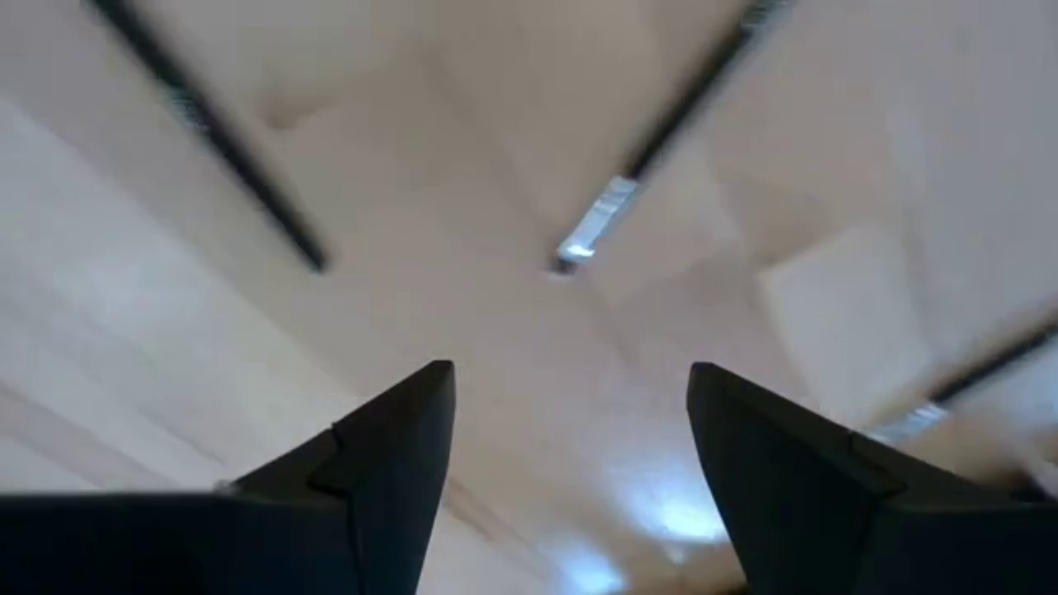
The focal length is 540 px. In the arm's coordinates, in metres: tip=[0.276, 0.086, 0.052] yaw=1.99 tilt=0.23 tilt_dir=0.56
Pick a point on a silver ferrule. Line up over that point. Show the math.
Silver ferrule: at (605, 209)
Going straight down, the gripper lands at: (554, 234)
Offset right in the picture ≈ 0.015 m
Offset up in the picture ≈ 0.009 m
Picture right, in the arm's axes = (cos(yaw), sin(yaw)) = (cos(1.99), sin(1.99)) = (-0.407, 0.913)
Picture up, in the arm's axes = (-sin(yaw), cos(yaw)) = (-0.913, -0.407)
Move = offset right * picture right + offset up * picture up = 0.015 * (-0.407, 0.913) + 0.009 * (-0.913, -0.407) = (-0.014, 0.010) m
New position = tip + move = (0.276, 0.086) + (-0.014, 0.010) = (0.262, 0.096) m
Distance to move = sqrt((-0.014)^2 + 0.010^2) = 0.017 m
Already lined up (within 0.02 m)? 0.017 < 0.02, so yes
